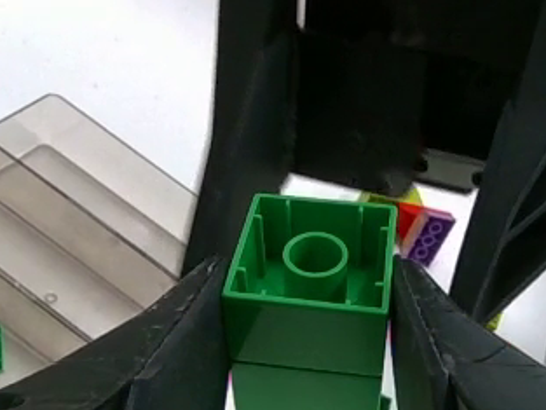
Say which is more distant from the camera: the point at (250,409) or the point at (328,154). The point at (328,154)
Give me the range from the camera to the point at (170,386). 3.7 inches
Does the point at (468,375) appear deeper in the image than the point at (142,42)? No
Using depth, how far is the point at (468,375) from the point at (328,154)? 5.7 inches
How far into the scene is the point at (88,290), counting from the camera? 21.4 inches
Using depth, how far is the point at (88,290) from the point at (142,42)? 13.0 inches
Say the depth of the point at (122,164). 25.2 inches
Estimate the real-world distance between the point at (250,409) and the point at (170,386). 2.4 inches
